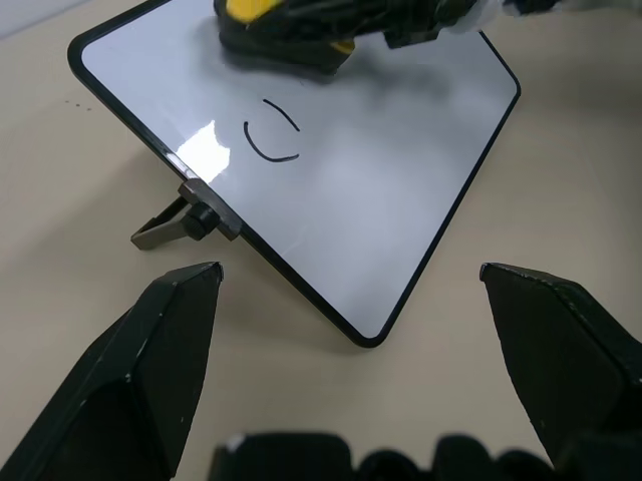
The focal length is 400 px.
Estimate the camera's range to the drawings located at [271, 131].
The camera is 20.3 centimeters from the drawings located at [271, 131].
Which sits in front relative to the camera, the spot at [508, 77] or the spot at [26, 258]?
The spot at [26, 258] is closer.
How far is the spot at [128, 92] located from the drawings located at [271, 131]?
Around 6.7 centimeters.
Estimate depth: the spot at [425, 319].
21.7 centimeters.
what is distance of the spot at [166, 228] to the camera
I'd estimate 19.6 centimeters.
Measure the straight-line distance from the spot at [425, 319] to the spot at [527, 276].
That's roughly 13.6 centimeters.
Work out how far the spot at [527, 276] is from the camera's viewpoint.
The depth is 8.6 centimeters.
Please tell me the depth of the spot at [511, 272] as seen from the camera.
It's 9.3 centimeters away.
